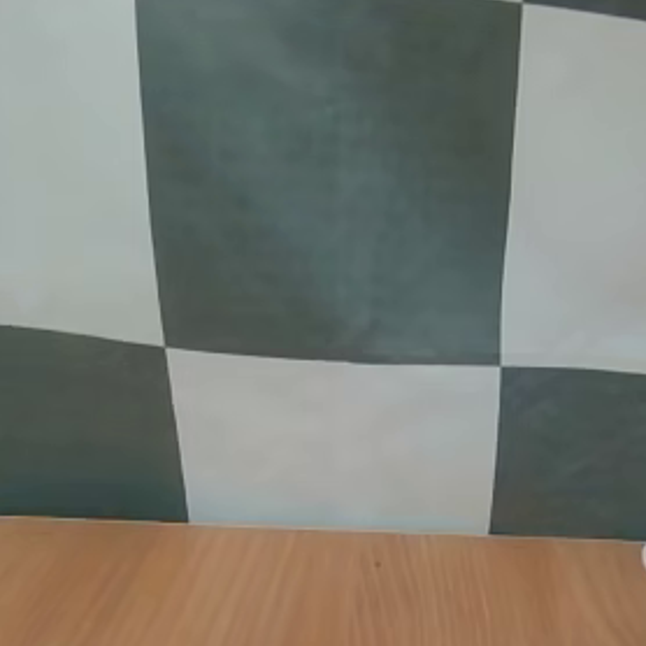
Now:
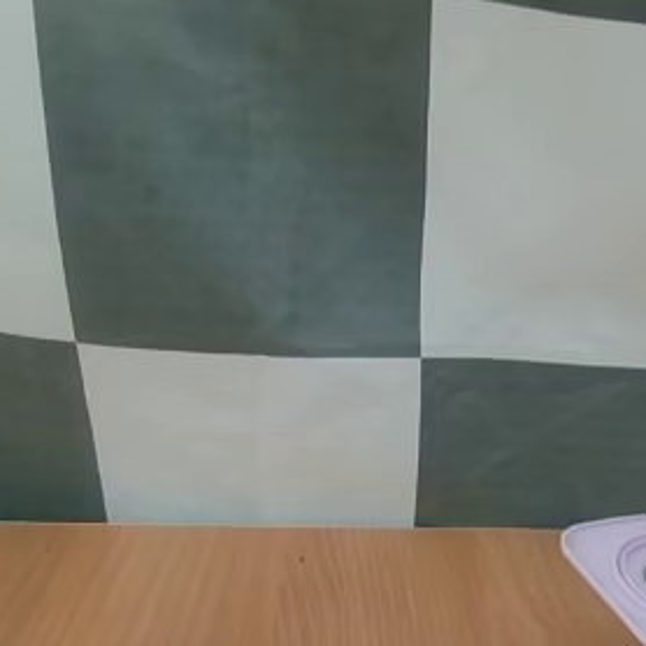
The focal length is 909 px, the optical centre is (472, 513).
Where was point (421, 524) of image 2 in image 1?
[496, 532]
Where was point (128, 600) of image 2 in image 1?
[209, 600]
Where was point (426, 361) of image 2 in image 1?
[505, 369]
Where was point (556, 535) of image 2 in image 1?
[636, 548]
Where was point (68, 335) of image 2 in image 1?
[158, 340]
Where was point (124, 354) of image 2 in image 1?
[211, 359]
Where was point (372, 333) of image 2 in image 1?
[453, 341]
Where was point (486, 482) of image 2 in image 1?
[563, 491]
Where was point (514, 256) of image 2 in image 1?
[597, 266]
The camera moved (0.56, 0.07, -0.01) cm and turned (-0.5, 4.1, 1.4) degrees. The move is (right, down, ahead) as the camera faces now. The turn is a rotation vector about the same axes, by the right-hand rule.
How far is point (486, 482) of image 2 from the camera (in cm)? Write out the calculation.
Same point in image 1: (563, 491)
Lens distortion: small
Without the rotation = (563, 491) rotated by (0.5, -4.1, -1.4) degrees = (497, 482)
Parallax in x = 497 − 486 = 11 px
Pixels from centre = 497 − 472 = 25 px
Depth = (focal length × move right − pixels from centre × move ahead) ÷ parallax = (909 × 0.56 − 25 × (-0.01)) ÷ 11 = (509.04 − (-0.25)) ÷ 11 = 509.29 ÷ 11 = 46.3 cm
